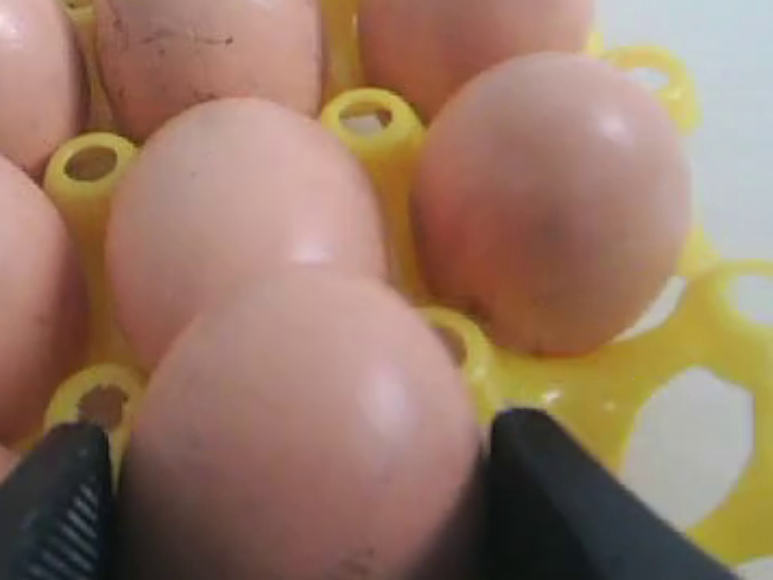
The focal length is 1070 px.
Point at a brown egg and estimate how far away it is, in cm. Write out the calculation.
Location: (554, 181)
Edges: (437, 117), (666, 282)
Apparent span = sqrt((666 - 437)**2 + (282 - 117)**2) = 282 px
Physical span ~ 4.1 cm
Distance = focal length * physical span / apparent span = 1070 * 4.1 / 282 = 15.6 cm
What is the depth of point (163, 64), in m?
0.180
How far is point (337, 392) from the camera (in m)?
0.101
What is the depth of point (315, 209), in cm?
14.6
